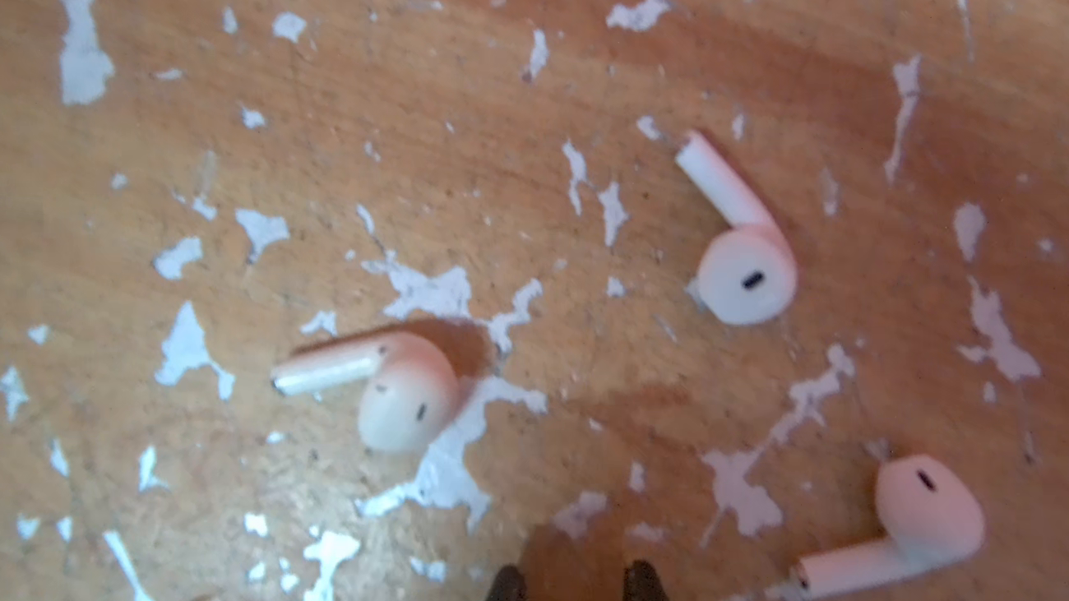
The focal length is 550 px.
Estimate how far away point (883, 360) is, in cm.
10.3
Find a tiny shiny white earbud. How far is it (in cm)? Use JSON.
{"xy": [411, 397], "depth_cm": 8.7}
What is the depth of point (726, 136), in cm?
10.4
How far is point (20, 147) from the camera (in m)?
0.100
